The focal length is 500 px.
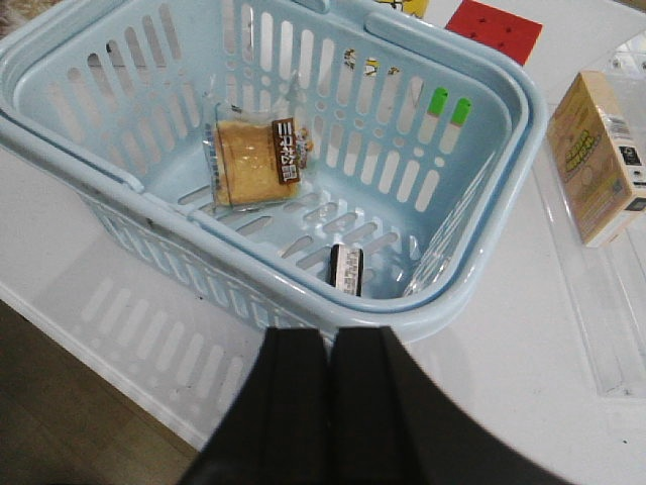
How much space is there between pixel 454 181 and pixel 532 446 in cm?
21.1

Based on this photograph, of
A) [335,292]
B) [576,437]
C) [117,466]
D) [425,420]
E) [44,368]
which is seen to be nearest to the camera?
[425,420]

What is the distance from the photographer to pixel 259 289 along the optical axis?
9.56 inches

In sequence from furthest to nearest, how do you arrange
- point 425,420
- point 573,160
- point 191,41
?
1. point 573,160
2. point 191,41
3. point 425,420

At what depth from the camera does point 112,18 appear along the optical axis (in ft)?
1.154

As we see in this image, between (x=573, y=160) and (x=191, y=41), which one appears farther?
(x=573, y=160)

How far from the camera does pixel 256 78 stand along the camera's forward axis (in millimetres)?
450

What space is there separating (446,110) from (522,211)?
18.7cm

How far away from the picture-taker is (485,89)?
1.125 ft

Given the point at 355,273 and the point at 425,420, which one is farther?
the point at 355,273

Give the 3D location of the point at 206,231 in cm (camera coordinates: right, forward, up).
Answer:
(-5.7, 24.9, -0.1)

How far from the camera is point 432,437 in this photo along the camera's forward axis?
0.237 ft

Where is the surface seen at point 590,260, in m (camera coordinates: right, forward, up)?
(0.258, 0.477, -0.028)

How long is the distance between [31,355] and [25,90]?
1092 mm

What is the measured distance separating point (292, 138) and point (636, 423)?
1.178ft

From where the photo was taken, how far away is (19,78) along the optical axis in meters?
0.306

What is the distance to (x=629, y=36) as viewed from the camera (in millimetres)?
676

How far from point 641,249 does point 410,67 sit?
310 millimetres

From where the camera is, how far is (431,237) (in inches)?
17.65

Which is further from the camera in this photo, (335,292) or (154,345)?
(154,345)

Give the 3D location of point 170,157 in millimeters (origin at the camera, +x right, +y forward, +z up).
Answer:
(-144, 480, 71)

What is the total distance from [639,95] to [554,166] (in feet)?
0.323

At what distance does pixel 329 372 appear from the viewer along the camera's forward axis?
100 millimetres
